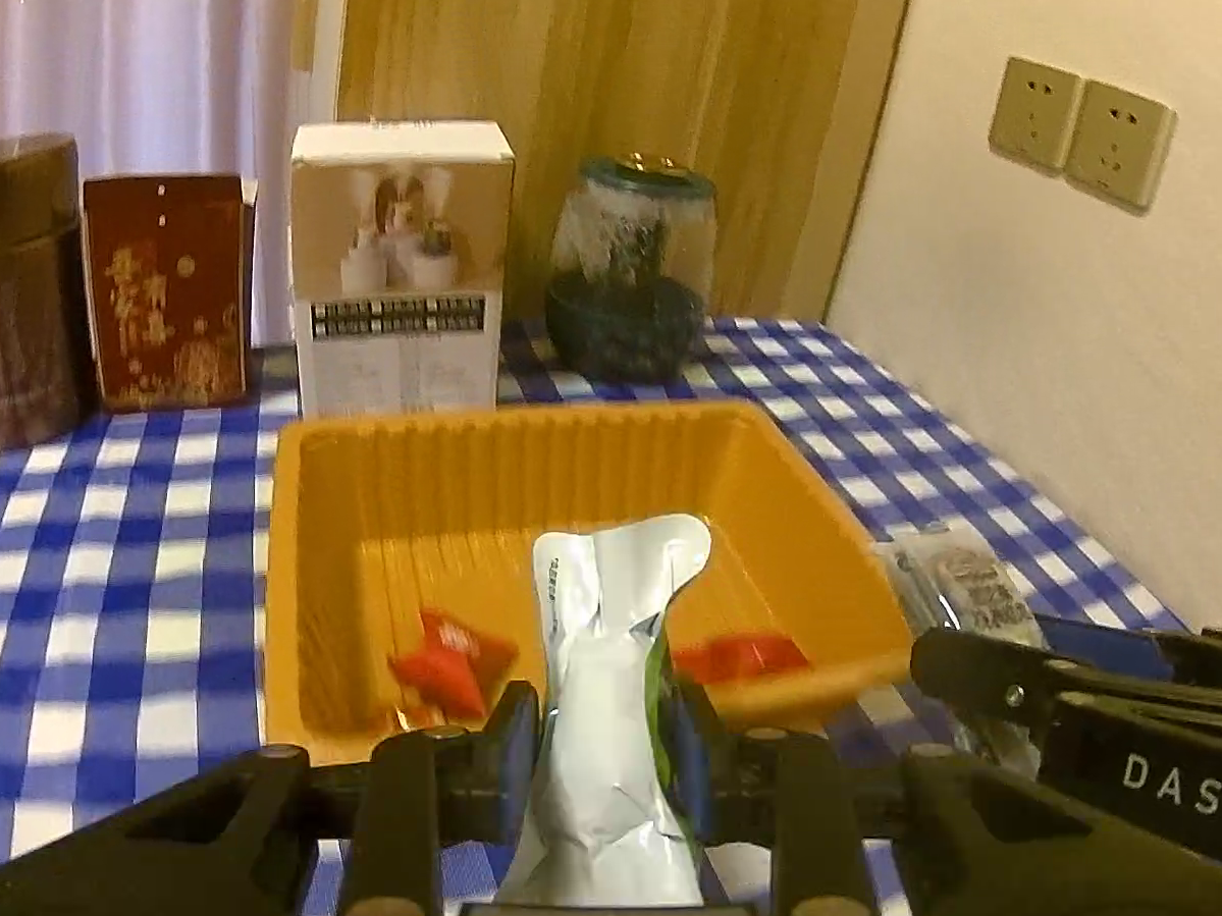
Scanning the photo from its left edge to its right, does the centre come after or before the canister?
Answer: after
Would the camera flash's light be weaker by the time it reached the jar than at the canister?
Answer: yes
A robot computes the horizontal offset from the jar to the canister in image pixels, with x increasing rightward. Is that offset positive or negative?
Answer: negative
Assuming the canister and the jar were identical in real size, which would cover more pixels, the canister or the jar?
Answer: the canister
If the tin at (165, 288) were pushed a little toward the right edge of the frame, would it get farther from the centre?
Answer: no
